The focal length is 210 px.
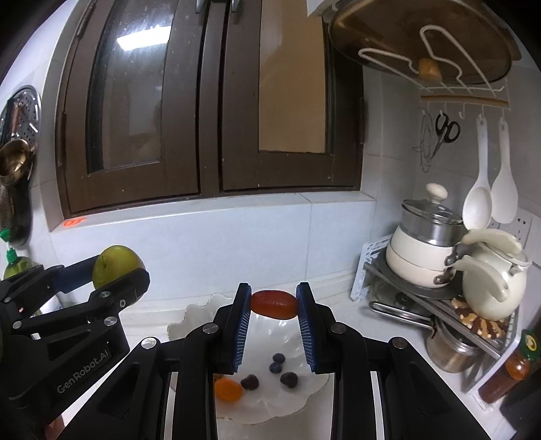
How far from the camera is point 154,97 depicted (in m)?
0.306

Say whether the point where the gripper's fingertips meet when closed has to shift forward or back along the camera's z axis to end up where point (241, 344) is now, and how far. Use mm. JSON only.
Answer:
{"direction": "back", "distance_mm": 50}

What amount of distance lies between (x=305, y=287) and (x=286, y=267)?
35.1 cm

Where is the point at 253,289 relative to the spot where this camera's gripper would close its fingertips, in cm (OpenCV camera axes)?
(-4.7, 9.0, 32.4)

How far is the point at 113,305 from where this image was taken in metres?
0.083

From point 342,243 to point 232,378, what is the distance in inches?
14.95

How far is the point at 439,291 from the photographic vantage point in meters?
0.297

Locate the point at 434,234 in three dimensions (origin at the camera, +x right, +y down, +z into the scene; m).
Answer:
(0.292, 0.003, 0.297)

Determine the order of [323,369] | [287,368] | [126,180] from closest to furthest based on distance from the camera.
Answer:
[323,369], [287,368], [126,180]

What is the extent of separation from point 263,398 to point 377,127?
1.996 ft

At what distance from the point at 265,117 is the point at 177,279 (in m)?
0.383

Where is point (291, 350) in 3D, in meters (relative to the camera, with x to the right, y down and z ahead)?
(0.034, 0.221, 0.347)

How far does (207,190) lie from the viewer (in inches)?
16.06

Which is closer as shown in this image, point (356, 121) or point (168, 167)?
point (168, 167)

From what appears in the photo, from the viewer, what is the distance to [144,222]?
0.326m

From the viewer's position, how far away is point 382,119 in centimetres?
39.4

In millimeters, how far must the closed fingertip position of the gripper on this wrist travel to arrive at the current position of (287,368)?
274

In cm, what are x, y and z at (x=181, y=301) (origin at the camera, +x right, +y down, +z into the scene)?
(-20.2, 14.9, 40.6)

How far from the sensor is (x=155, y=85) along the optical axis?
11.59 inches

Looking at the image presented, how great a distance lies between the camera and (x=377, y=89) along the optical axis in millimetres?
378

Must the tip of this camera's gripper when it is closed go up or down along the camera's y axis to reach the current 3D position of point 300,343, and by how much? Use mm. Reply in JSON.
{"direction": "down", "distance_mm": 170}

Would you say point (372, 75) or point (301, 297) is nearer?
point (301, 297)

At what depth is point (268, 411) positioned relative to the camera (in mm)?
224

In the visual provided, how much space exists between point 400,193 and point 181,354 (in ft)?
1.949

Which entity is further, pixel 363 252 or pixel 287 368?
pixel 363 252

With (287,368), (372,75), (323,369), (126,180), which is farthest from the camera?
(372,75)

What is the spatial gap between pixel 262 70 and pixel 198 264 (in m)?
0.430
